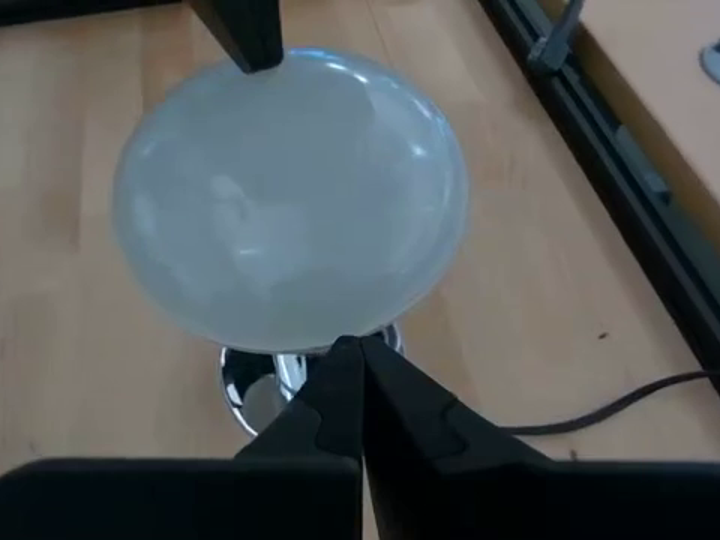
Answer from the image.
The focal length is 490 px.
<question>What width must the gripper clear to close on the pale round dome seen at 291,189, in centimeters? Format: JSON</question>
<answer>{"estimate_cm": 9.7}</answer>
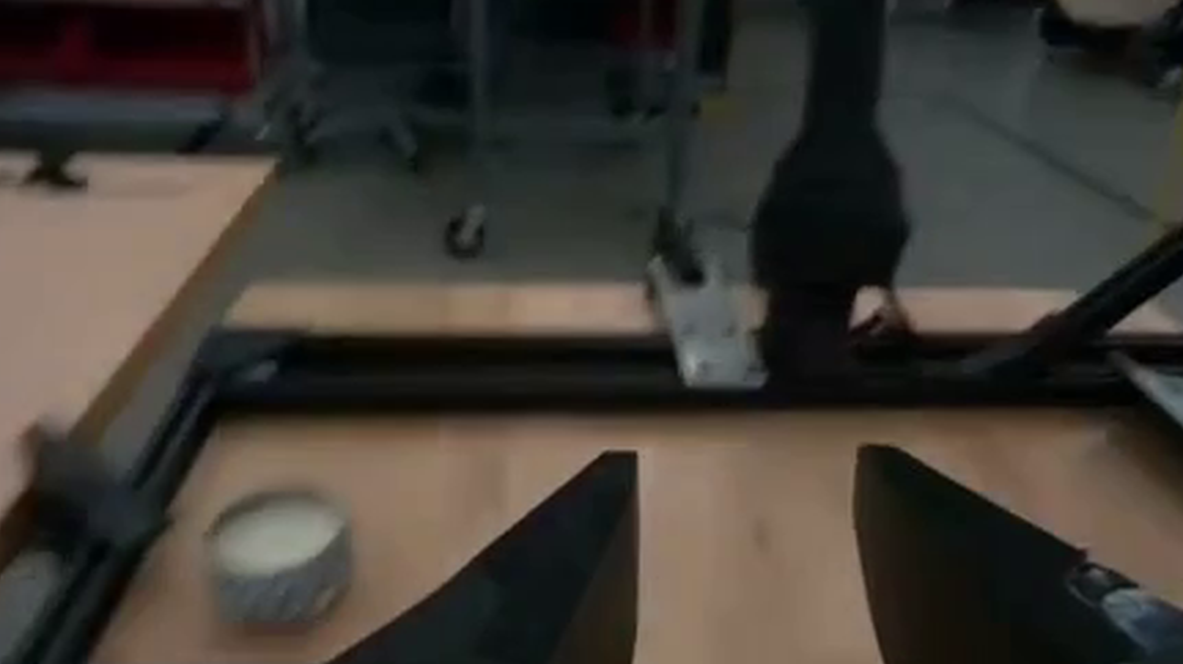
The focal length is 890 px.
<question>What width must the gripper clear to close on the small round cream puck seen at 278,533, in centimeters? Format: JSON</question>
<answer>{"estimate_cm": 6.4}</answer>
